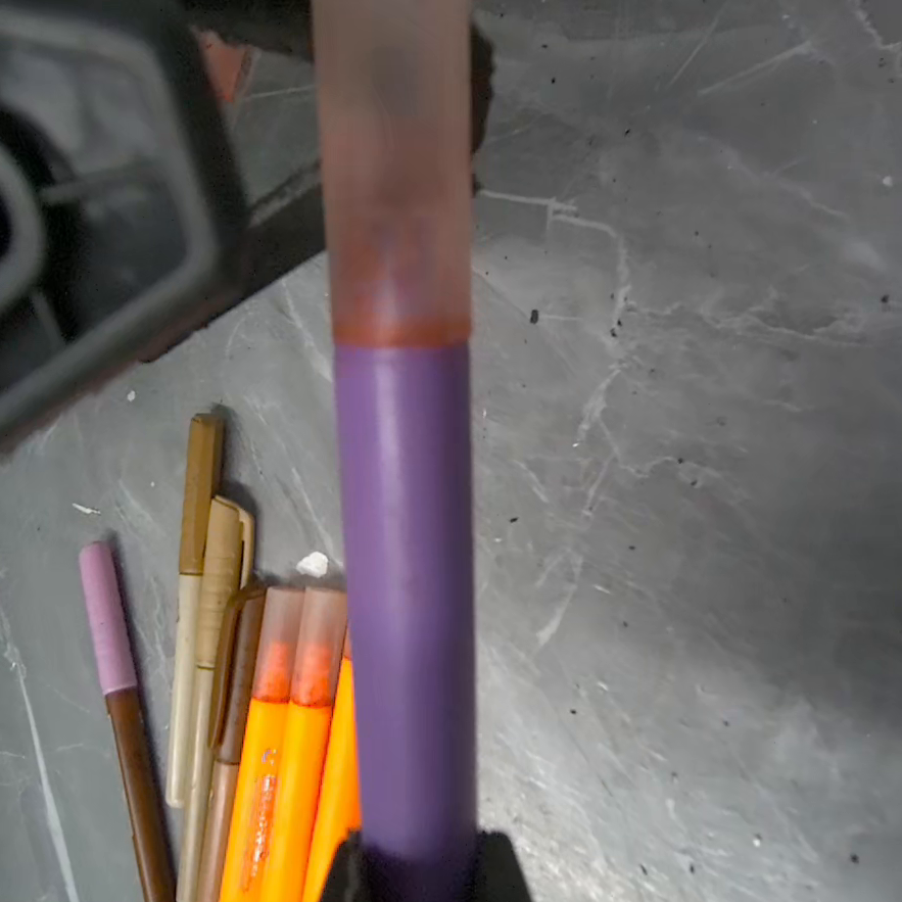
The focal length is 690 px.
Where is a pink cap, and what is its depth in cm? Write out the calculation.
Position in the image: (96, 562)
Opposite edges: (91, 543), (120, 690)
Span in pixels = √((120 - 91)² + (690 - 543)²) = 150 px
Actual span ≈ 5.7 cm
Depth = focal length × actual span / span in pixels = 690 × 5.7 / 150 = 26.2 cm
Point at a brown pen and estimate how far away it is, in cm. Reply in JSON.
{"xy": [245, 609], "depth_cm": 23.9}
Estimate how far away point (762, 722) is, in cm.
17.6
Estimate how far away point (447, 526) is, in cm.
7.6
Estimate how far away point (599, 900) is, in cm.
18.9
